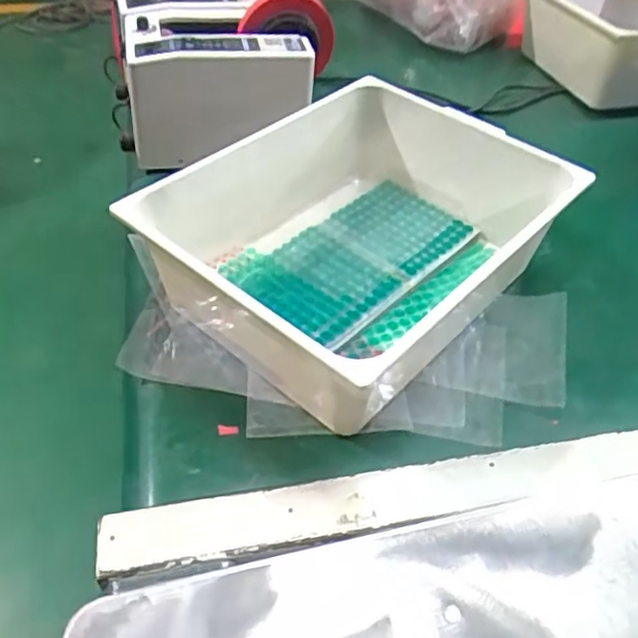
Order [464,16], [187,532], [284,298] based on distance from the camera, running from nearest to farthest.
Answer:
1. [187,532]
2. [284,298]
3. [464,16]

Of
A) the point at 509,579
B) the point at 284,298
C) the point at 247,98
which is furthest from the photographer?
the point at 247,98

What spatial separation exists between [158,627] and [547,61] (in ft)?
3.286

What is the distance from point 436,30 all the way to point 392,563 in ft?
3.367

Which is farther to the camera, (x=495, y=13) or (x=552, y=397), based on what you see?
(x=495, y=13)

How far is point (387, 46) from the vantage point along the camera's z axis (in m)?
1.098

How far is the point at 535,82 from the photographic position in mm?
1065

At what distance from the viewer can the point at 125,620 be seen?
0.991 ft

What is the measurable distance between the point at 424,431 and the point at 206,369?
0.201 meters

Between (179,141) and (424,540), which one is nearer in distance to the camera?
(424,540)

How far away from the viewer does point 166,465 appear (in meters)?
0.503

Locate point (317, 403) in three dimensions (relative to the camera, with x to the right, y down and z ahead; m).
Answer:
(-0.001, 0.070, 0.521)

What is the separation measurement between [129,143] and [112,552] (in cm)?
49.1

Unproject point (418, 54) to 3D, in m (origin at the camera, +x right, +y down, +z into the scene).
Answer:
(0.180, -0.477, 1.140)

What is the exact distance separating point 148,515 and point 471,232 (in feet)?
1.462

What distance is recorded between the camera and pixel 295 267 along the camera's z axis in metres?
0.657

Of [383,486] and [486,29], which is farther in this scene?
[486,29]

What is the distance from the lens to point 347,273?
2.090 ft

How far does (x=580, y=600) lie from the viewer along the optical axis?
0.316 metres

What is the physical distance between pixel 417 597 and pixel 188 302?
376 mm

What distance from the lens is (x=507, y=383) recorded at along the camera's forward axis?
56.8 cm

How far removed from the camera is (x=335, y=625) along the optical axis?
0.304m

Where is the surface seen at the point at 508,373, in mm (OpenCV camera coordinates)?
(173, 50, 575)
